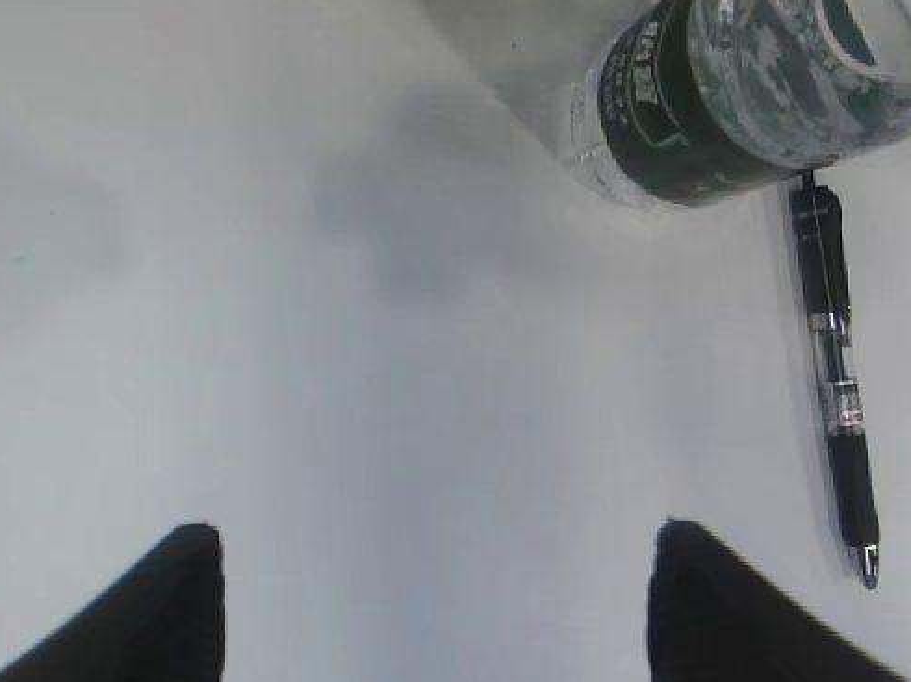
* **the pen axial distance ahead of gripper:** 203 millimeters
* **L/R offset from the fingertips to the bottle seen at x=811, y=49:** Right: 76 millimeters
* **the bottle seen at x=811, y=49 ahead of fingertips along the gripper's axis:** 94 millimeters
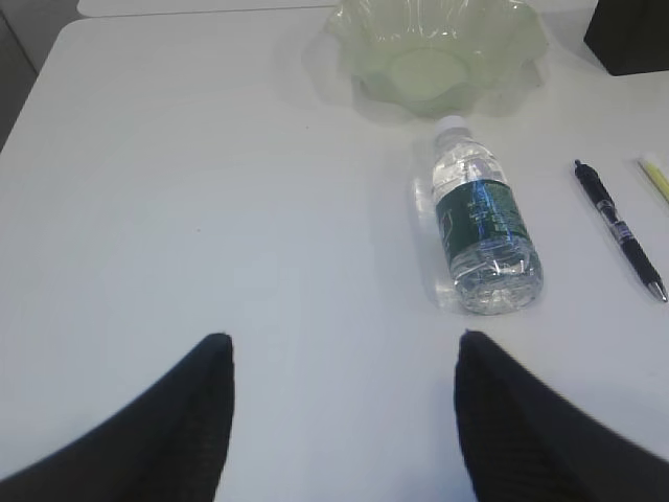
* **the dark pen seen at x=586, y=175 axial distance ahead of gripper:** 341 millimeters
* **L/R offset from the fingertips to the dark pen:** Right: 215 millimeters
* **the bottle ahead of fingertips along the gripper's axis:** 217 millimeters
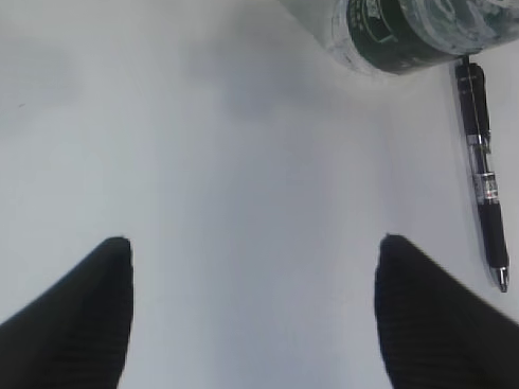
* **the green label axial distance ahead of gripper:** 134 millimeters
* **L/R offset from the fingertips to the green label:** Right: 59 millimeters
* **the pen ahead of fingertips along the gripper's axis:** 202 millimeters
